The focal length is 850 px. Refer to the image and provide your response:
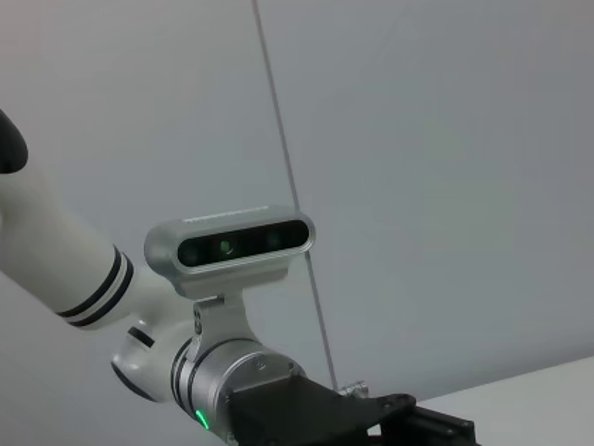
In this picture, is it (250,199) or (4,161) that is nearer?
(4,161)

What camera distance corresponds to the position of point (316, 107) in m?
0.91

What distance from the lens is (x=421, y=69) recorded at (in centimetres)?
91.9

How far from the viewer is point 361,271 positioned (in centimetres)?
92.6

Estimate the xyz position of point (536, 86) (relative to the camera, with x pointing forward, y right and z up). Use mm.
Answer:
(932, 264, 150)

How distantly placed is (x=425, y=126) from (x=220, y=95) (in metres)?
0.22

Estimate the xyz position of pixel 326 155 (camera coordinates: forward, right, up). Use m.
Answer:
(0.915, 0.032, 0.072)

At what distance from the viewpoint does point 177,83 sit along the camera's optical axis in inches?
35.29

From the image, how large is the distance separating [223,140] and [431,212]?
0.780 ft

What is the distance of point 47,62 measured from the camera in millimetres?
883

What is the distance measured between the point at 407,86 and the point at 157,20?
270mm

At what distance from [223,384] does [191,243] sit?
8.0 centimetres

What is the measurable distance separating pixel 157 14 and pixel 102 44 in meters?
0.06

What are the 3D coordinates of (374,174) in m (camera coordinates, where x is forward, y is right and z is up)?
(0.921, 0.084, 0.053)

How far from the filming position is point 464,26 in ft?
3.02

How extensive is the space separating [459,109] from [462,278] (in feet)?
0.61

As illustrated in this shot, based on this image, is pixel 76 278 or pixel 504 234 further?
pixel 504 234

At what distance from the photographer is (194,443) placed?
2.988 feet

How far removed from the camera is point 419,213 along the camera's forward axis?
3.046ft

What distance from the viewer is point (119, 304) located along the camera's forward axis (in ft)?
1.93

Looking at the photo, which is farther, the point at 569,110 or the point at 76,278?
the point at 569,110
